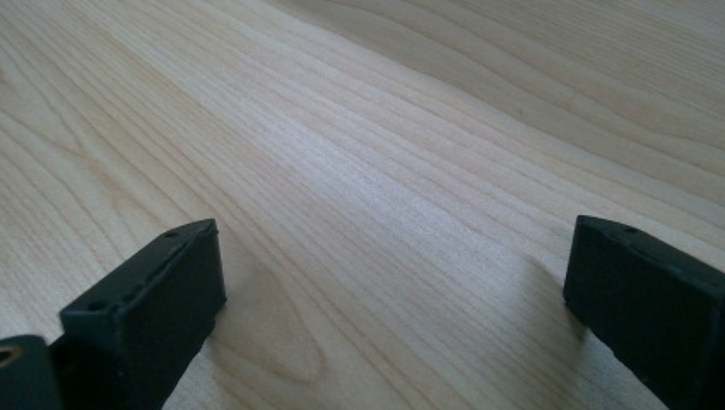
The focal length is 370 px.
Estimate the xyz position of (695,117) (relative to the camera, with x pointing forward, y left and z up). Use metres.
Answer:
(0.129, -0.116, 0.031)

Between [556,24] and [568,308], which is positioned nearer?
[568,308]

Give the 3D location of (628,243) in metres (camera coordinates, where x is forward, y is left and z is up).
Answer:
(0.069, -0.050, -0.007)

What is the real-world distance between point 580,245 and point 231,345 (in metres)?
0.09

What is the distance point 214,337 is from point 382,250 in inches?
1.95

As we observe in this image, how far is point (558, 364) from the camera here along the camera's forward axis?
9.2 centimetres

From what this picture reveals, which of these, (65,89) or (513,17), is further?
(513,17)

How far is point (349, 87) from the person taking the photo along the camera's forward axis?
134 millimetres

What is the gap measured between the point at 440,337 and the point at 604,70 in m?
0.12

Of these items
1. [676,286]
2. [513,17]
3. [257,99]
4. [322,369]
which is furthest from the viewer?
[513,17]

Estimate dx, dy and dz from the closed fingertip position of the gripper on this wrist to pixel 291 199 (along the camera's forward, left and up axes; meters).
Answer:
(0.001, 0.030, 0.008)

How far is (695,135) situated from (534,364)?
0.327 ft

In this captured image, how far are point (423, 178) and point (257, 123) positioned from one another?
5.9cm

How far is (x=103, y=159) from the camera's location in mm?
119

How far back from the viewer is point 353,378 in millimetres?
91

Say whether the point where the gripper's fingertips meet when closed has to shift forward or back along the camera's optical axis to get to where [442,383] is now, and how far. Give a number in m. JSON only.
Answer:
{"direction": "back", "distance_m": 0.022}

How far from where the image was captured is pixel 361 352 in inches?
3.68

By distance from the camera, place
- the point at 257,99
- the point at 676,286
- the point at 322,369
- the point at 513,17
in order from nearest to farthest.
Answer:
the point at 676,286 → the point at 322,369 → the point at 257,99 → the point at 513,17

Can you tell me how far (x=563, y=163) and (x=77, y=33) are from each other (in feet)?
0.61

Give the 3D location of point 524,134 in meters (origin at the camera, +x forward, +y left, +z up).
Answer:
(0.125, -0.055, 0.024)

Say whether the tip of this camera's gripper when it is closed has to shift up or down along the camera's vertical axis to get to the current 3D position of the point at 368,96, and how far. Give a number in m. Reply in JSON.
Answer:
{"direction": "up", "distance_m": 0.045}

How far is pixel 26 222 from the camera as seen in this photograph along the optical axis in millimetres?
108

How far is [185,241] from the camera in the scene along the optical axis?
2.81 inches

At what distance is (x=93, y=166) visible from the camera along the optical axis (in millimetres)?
118

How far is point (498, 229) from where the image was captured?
0.358 ft

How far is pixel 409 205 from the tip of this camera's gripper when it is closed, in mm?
8

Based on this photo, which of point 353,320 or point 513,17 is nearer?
point 353,320
